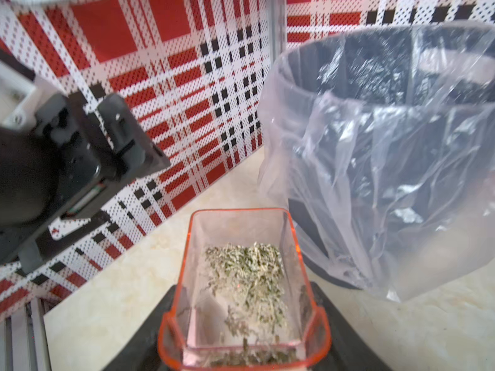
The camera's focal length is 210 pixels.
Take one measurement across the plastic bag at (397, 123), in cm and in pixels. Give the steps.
Real size ≈ 31.5 cm
Edge pixels: (397, 26), (397, 301)
Size in pixels = 301 - 26 = 275 px
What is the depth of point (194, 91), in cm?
47.8
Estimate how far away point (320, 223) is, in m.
0.222
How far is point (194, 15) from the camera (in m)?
0.411
